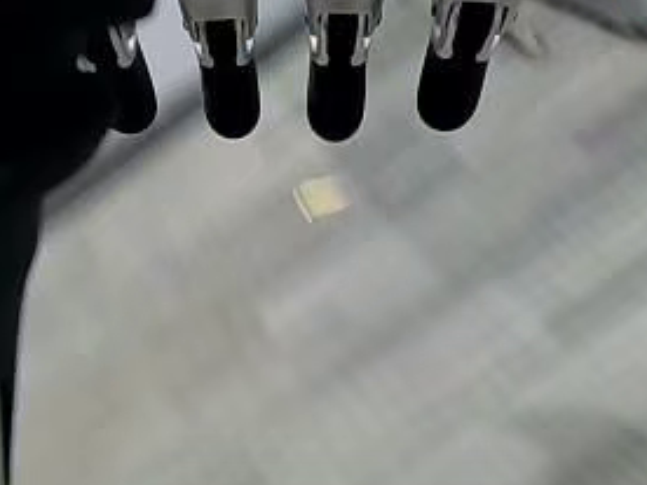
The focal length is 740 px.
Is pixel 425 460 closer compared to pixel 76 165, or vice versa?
pixel 76 165

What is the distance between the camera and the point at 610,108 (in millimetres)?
873

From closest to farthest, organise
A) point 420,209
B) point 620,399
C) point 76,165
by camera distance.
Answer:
point 76,165
point 620,399
point 420,209

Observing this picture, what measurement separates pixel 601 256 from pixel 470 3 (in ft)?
2.185

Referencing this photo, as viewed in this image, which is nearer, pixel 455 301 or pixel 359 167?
pixel 455 301

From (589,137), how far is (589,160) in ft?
0.118

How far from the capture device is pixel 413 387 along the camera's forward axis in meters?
0.754

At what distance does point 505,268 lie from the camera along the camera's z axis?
0.799m

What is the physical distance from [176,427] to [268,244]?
279mm

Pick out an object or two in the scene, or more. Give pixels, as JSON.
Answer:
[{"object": "floor", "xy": [617, 453]}]

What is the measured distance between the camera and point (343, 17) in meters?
0.152

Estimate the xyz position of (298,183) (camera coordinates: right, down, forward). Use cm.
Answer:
(-3.7, -8.4, 106.6)

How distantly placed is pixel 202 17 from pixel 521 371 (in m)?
0.626

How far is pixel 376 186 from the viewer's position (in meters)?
0.978

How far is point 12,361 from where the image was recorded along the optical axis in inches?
2.85

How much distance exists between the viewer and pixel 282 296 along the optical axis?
0.934 meters

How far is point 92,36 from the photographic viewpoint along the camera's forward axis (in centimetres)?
6.5

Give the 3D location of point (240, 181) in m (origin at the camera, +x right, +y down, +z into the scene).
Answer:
(-0.132, -0.094, 1.145)
